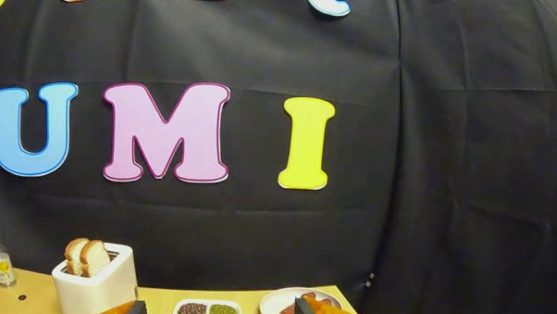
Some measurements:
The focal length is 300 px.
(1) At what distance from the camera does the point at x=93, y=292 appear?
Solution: about 423 millimetres
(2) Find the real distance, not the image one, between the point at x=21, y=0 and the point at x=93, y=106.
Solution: about 568 millimetres
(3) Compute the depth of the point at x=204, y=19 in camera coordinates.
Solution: about 791 millimetres
